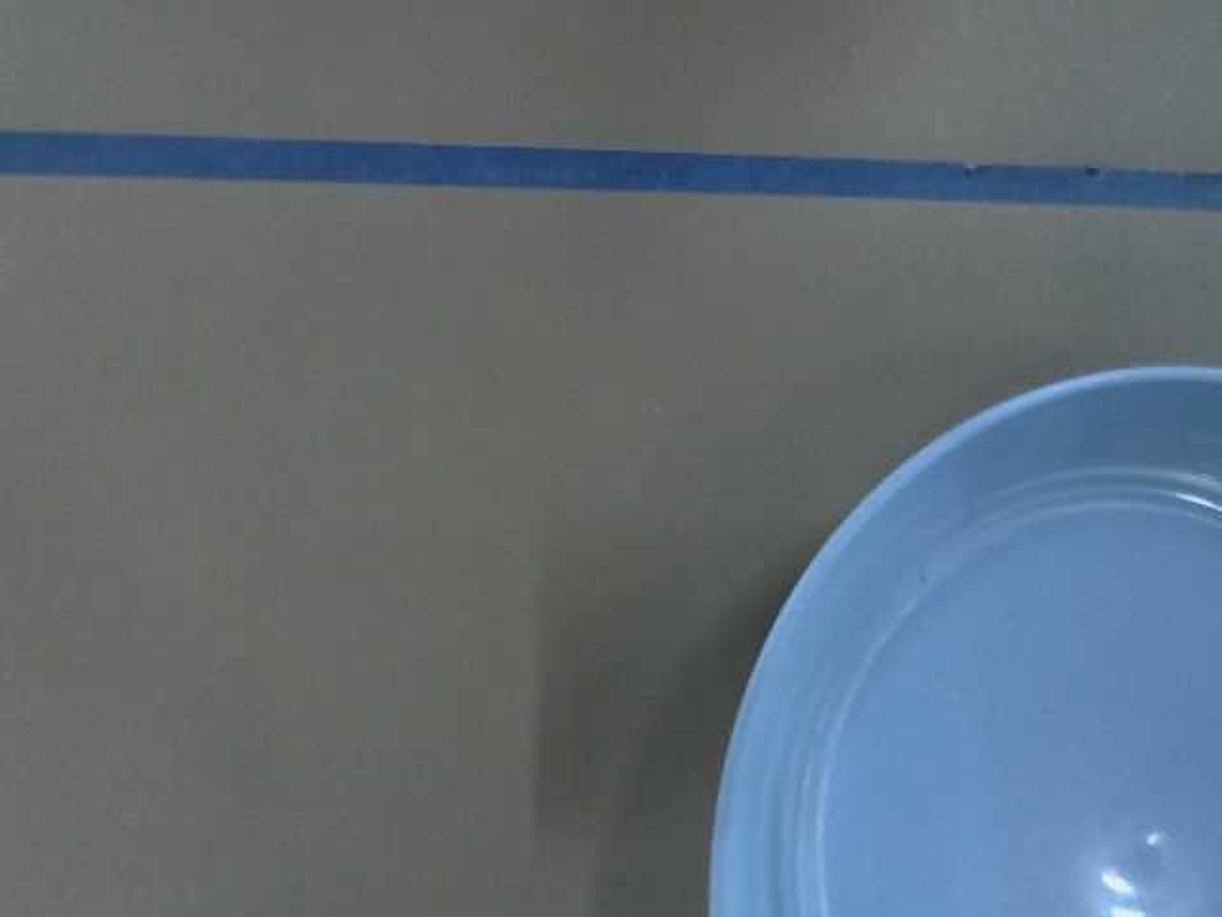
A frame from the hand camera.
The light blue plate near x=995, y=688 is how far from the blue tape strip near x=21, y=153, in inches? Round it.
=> Somewhere around 9 inches.
